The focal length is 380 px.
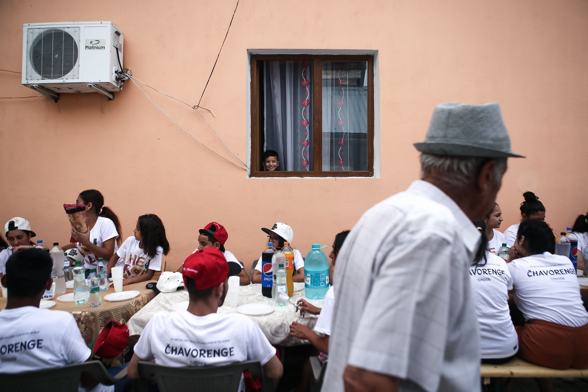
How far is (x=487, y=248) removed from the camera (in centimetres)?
284

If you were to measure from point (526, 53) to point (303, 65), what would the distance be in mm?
2846

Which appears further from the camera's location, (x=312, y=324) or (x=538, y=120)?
(x=538, y=120)

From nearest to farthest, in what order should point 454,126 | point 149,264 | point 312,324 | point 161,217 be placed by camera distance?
point 454,126 → point 312,324 → point 149,264 → point 161,217

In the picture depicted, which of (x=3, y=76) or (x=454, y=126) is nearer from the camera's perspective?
(x=454, y=126)

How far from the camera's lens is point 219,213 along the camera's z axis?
184 inches

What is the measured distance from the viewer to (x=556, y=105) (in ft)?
15.8

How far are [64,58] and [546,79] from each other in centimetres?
592

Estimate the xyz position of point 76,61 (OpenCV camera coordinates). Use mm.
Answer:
(-2520, -1558, 4367)

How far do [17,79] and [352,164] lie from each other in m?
4.36

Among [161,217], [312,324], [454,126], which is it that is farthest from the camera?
[161,217]

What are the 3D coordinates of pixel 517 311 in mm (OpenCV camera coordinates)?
(2110, 1090, 3559)

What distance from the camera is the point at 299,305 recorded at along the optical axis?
8.89ft

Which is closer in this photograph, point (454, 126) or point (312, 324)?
point (454, 126)

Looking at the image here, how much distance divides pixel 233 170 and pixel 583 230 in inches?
172

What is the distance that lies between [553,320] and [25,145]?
5.76 metres

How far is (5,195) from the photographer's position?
468 centimetres

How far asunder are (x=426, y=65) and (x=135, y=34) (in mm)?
3666

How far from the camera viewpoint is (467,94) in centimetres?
475

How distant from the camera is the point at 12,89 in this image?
15.4 ft

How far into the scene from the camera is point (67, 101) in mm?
4688

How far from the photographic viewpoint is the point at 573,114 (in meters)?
4.80

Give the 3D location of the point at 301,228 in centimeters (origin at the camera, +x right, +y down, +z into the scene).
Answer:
(9, 41, 469)
